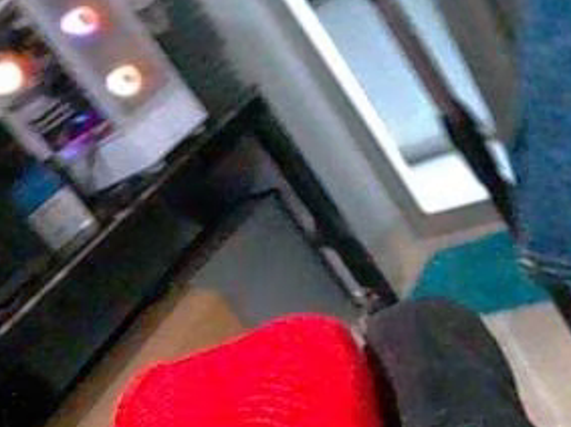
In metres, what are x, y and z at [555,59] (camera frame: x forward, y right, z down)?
(0.564, 0.186, -0.106)

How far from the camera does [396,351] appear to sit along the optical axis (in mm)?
76

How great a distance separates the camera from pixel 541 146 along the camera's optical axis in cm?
61.5

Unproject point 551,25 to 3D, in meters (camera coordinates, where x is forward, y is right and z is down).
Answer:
(0.556, 0.180, -0.127)

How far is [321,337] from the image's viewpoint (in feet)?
0.249

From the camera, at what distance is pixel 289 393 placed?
66 millimetres

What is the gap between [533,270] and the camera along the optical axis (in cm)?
65.4

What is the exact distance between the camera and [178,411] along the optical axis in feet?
0.222

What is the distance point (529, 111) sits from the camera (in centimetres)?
61.1

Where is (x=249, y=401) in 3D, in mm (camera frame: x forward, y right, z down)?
(66, -3, 16)

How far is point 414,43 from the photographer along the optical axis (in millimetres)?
696

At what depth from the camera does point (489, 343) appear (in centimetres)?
8.0
